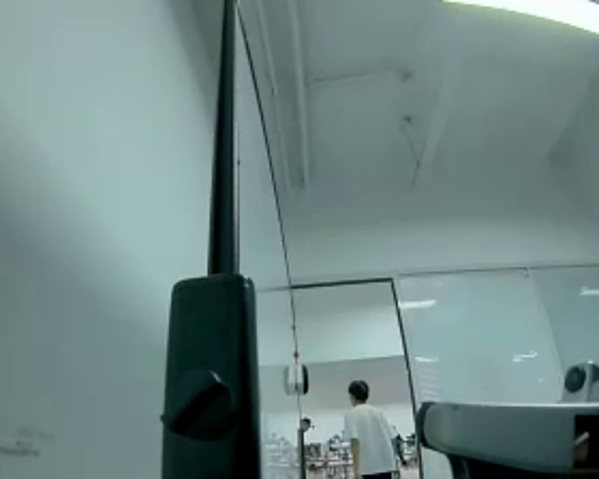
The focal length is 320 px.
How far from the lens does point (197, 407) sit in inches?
3.68

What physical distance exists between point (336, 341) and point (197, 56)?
2154 millimetres

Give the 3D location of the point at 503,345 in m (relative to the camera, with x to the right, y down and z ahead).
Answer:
(1.593, 0.710, 2.247)

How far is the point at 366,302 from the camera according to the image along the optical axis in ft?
8.66

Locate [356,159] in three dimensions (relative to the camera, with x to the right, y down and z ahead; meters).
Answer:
(0.511, -0.729, 3.047)

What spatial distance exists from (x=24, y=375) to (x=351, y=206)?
9.259 feet

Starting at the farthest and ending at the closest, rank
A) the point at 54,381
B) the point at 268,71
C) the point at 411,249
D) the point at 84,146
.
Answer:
the point at 411,249 > the point at 268,71 > the point at 84,146 > the point at 54,381

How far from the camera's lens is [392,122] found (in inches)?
110.09

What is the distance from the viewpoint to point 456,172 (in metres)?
3.19

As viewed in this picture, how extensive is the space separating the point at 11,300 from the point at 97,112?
0.47 meters

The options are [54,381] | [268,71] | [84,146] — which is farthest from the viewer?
[268,71]

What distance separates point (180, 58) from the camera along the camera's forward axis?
1374 millimetres

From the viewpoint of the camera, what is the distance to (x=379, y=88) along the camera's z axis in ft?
8.22

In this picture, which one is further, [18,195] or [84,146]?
[84,146]

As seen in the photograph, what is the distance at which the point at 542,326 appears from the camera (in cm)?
232.1

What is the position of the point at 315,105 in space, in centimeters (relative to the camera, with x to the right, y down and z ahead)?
(13.7, -103.2, 256.9)

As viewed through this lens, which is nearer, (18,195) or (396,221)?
(18,195)

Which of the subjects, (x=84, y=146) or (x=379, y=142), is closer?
(x=84, y=146)

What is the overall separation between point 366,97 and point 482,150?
4.271ft

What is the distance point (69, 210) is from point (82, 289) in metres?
0.14

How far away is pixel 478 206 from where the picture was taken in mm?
3005

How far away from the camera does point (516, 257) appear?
2.71 metres

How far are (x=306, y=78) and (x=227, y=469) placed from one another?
2594 mm
